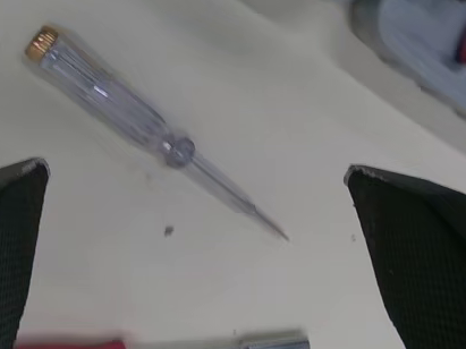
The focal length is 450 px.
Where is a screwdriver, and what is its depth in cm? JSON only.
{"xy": [77, 71], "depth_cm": 15.0}
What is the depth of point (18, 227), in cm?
8.2
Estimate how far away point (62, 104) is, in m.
0.15
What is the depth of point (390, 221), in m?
0.08
